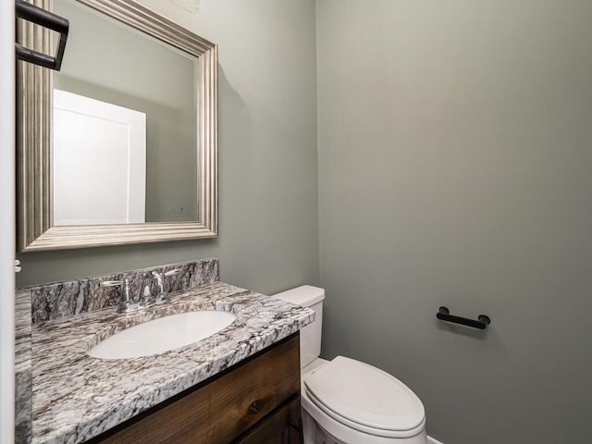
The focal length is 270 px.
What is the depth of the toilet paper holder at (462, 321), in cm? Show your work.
Endpoints: (436, 312), (490, 323)
True size ≈ 24.1 cm
Size in pixels = √((490 - 436)² + (323 - 312)²) = 55 px
Depth = focal length · true size / size in pixels = 270 · 24.1 / 55 = 118.3 cm
